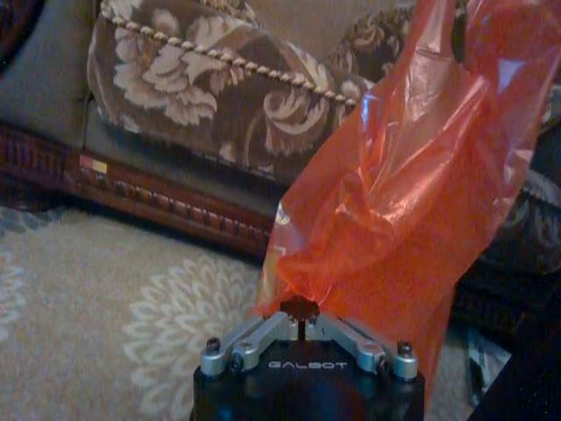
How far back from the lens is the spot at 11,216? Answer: 0.650 metres
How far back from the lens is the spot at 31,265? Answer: 0.579 metres
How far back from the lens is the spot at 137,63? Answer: 0.524 metres
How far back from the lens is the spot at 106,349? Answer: 0.509 metres
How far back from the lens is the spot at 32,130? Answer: 0.607 metres
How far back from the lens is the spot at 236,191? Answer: 0.720 metres
